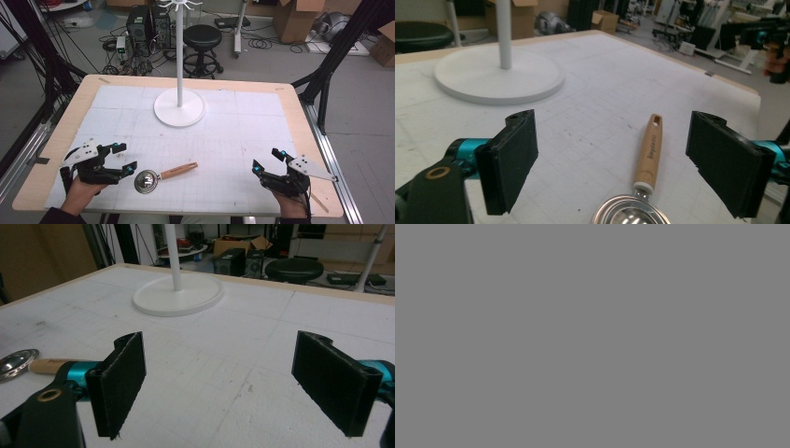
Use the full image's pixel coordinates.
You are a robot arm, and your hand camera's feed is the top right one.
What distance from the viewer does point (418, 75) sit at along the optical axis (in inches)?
12.22

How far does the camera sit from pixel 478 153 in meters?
0.064

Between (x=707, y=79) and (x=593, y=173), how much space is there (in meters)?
0.454

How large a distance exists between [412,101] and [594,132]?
0.797 ft

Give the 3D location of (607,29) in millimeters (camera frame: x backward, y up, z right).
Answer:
(-2733, 1115, 205)

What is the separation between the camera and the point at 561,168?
0.217 metres

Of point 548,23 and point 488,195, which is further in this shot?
point 548,23

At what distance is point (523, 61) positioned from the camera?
392mm

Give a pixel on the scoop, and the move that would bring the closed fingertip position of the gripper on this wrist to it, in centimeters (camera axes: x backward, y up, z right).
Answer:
(646, 177), offset (-9.1, -5.8, 4.5)

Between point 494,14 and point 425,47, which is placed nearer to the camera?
point 425,47

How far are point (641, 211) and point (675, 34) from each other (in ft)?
12.329

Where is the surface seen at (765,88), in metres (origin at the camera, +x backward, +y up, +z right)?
(-2.467, 0.291, 2.125)

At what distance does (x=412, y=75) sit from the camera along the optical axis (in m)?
0.308

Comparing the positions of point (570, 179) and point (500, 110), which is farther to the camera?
point (500, 110)

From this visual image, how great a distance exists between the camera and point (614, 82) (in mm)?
410

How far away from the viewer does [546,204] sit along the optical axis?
0.181 meters

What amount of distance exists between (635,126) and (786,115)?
245.9 cm

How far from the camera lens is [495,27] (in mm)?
2274
